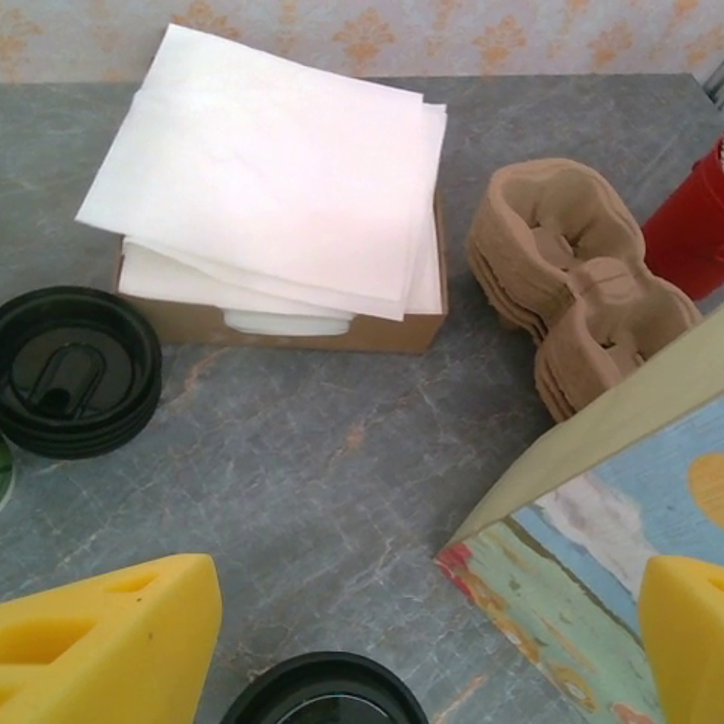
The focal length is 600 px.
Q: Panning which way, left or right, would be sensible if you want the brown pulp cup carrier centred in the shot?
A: right
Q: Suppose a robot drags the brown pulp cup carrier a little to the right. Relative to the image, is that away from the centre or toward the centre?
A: away from the centre
